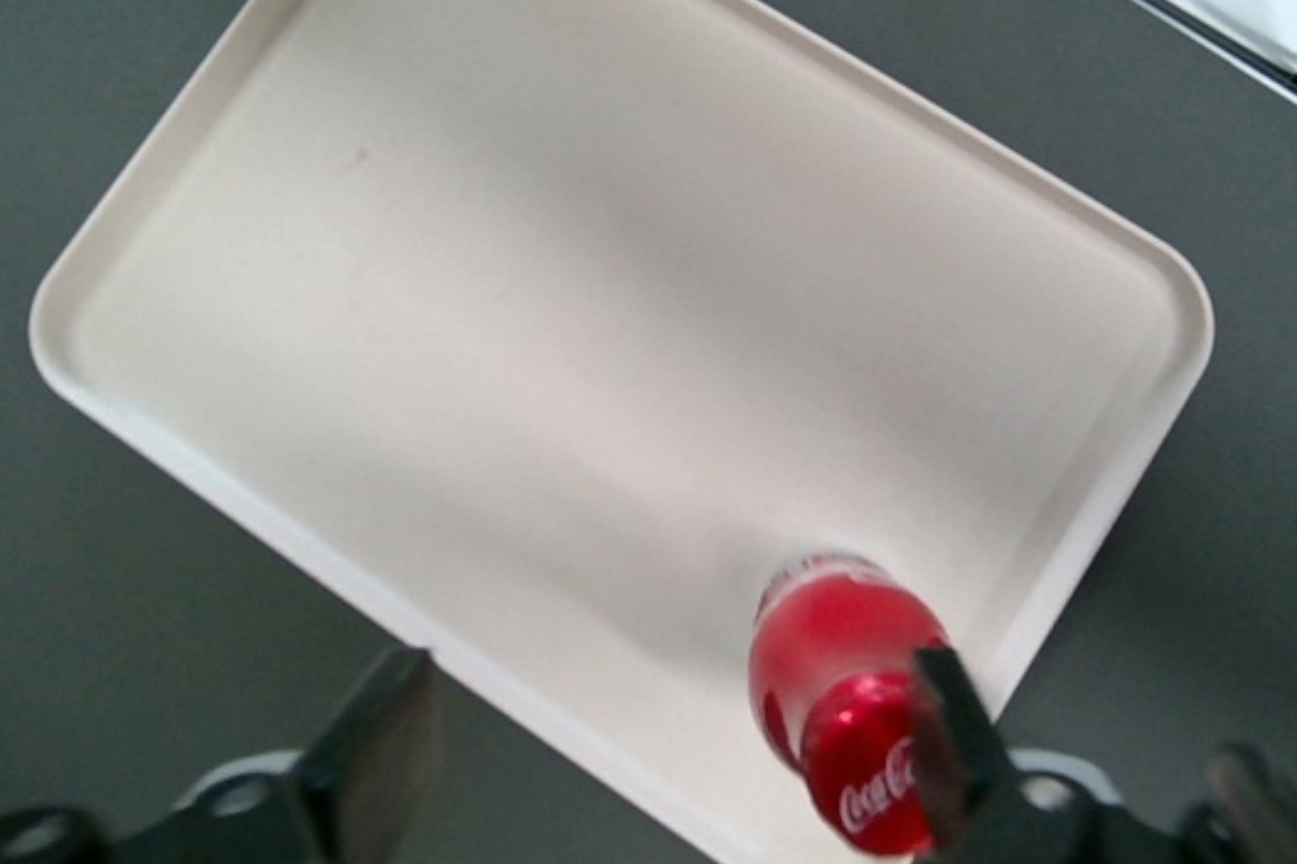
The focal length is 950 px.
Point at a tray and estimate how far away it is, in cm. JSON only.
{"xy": [552, 294], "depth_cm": 35.7}
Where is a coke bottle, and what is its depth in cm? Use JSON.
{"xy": [838, 631], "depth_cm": 22.6}
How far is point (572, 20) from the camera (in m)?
0.372
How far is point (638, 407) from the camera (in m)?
0.350
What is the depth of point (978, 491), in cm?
34.4
